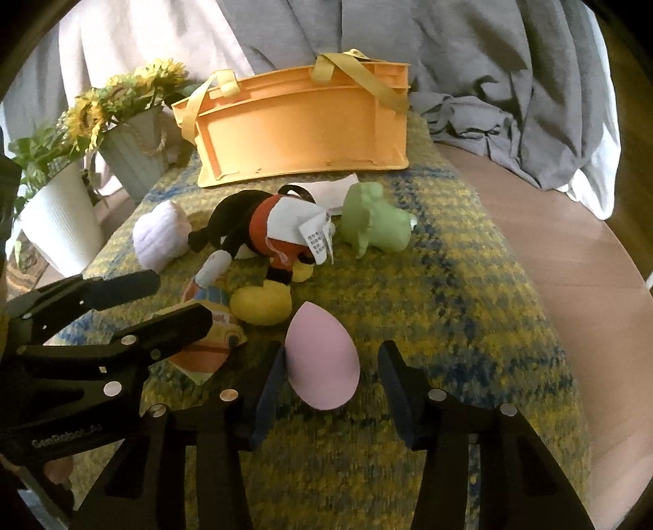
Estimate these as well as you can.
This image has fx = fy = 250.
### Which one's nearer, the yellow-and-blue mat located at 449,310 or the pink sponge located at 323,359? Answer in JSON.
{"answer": "pink sponge"}

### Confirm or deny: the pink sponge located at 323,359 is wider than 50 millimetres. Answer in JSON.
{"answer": false}

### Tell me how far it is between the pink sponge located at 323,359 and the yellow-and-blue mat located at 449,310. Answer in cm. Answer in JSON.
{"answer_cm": 9.6}

